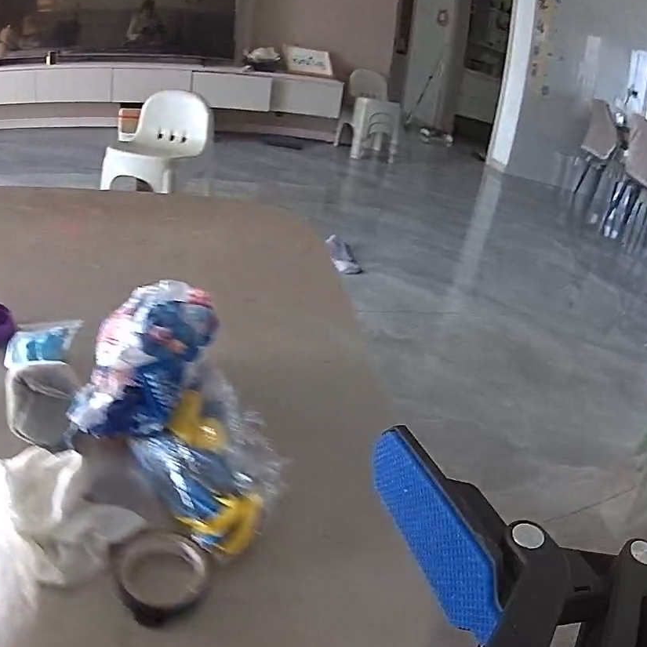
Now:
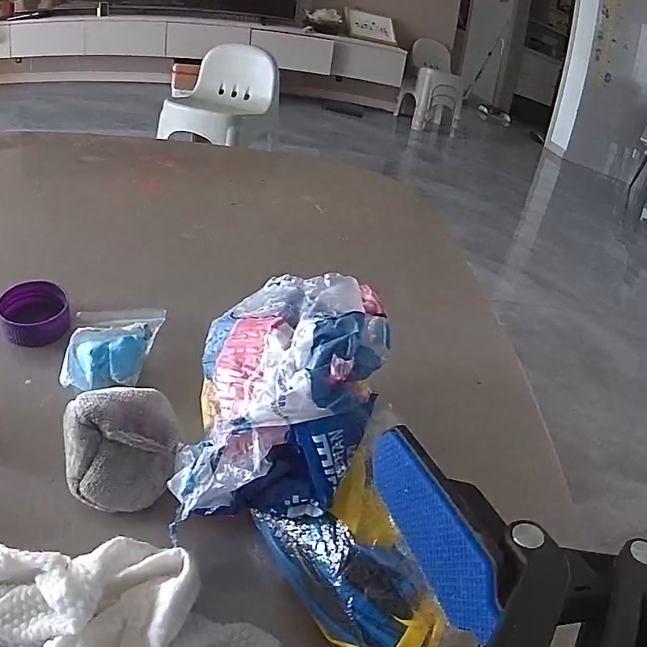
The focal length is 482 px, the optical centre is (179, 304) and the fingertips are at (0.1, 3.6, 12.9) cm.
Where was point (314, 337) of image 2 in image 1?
[147, 316]
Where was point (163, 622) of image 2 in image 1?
[62, 496]
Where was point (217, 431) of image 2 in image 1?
[94, 378]
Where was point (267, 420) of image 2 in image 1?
[118, 365]
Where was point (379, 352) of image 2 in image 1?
[196, 326]
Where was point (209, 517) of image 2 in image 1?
[95, 436]
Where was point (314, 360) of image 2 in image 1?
[145, 328]
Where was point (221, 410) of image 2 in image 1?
[97, 366]
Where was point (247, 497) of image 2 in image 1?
[113, 417]
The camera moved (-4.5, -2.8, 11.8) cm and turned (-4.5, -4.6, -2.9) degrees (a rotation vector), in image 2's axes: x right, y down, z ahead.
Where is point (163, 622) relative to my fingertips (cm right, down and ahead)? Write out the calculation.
Match in image 1: (62, 496)
Lens distortion: too large to triangulate
Estimated depth ~ 14.3 cm
Right of the camera ~ -0.6 cm
Down from the camera ~ 11.2 cm
From the fingertips = (right, down, depth) - fingertips = (-0.6, 11.2, 14.3) - (0.1, 3.6, 12.9) = (-0.7, 7.6, 1.4) cm
If I closed now, would that point be between the fingertips? no
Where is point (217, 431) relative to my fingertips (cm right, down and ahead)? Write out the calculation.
Match in image 1: (94, 378)
Lens distortion: small
Corrected for the turn = (94, 378) rotated by (4.5, 4.6, 2.9) degrees = (131, 336)
Disparity in y = 336 - 431 = -95 px
Pixels from centre = 336 - 304 = 32 px
Depth = (focal length * move down - pixels from centre * move ahead) / disparity = (482 * (-2.8) - 32 * 11.8) / (-95) = (-1349.6 - 377.6) / (-95) = -1727.2 / (-95) = 18.2 cm
Right of the camera = (x - centre x) * depth / focal length = (217 - 179) * 18.2 / 482 = 1.4 cm
Down from the camera = (y - centre y) * depth / focal length = (431 - 304) * 18.2 / 482 = 4.8 cm
From the fingertips = (right, down, depth) - fingertips = (1.4, 4.8, 18.2) - (0.1, 3.6, 12.9) = (1.3, 1.2, 5.3) cm
If I closed now, would that point be between the fingertips? no
